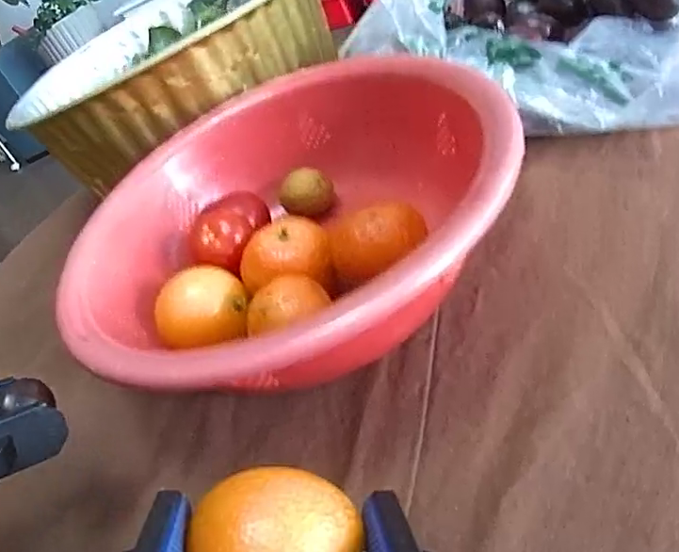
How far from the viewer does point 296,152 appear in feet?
0.982

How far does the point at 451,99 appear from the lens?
230 millimetres

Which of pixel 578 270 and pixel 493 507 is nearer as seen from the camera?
pixel 493 507

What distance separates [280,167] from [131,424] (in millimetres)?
152

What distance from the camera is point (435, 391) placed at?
7.59 inches

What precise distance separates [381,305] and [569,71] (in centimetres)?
16.5

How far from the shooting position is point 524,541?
0.473 ft

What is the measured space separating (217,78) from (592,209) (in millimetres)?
202

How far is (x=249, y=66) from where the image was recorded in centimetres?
30.9

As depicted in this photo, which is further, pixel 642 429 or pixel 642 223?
pixel 642 223

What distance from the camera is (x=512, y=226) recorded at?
239 millimetres

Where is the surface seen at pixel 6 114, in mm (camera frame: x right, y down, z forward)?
(-1431, -768, 2178)

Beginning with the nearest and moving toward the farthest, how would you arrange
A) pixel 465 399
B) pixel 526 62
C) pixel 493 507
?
pixel 493 507 < pixel 465 399 < pixel 526 62

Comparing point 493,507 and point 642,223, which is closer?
point 493,507

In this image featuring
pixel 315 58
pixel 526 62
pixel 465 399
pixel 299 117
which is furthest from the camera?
pixel 315 58

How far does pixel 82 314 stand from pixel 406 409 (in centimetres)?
12.6

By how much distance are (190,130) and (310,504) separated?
9.19 inches

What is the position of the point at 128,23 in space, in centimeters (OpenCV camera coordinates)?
(-17.9, -23.3, 45.8)

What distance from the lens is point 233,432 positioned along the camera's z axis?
0.690ft

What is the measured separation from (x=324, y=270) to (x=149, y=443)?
0.100 meters

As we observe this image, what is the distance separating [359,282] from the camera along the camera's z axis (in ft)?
0.713

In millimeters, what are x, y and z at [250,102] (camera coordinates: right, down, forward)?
(-45, -92, 291)

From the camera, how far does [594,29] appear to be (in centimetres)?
25.3
